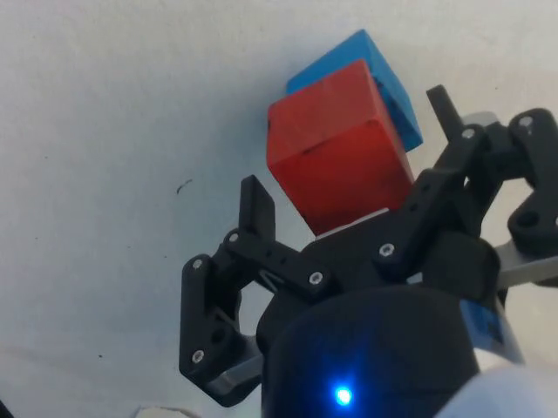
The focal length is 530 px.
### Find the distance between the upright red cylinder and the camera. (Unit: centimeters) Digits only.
upright red cylinder not found

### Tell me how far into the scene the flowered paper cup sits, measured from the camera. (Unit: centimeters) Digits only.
not visible

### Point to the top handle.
not in frame

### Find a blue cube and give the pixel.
<388, 78>

